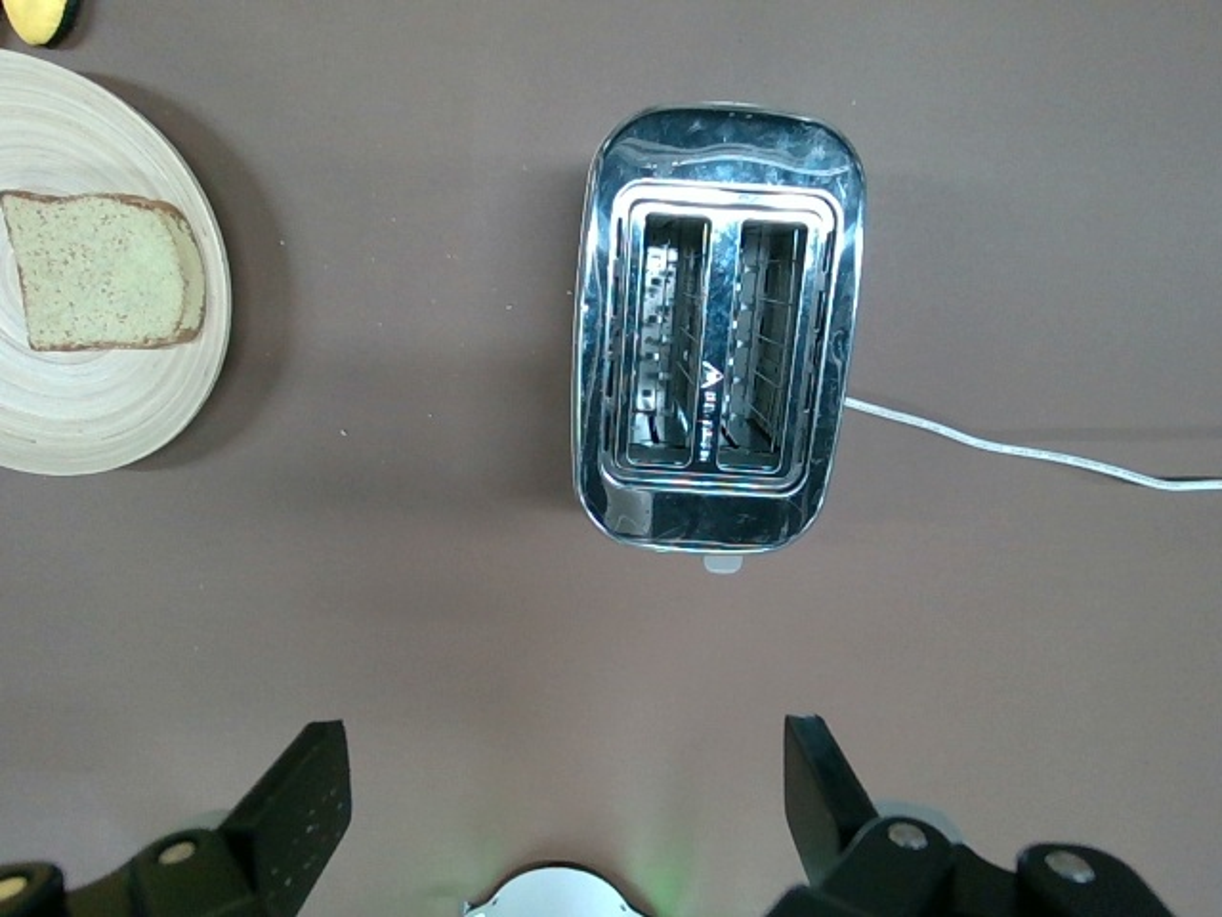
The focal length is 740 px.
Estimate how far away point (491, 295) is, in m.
0.578
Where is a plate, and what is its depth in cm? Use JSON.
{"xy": [75, 413], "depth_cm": 58.3}
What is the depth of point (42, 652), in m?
0.656
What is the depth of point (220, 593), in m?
0.642
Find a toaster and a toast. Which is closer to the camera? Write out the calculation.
Toaster: pixel (720, 325), depth ≈ 41.1 cm
Toast: pixel (107, 266), depth ≈ 54.6 cm
Depths: 41.1 < 54.6
Closer: toaster
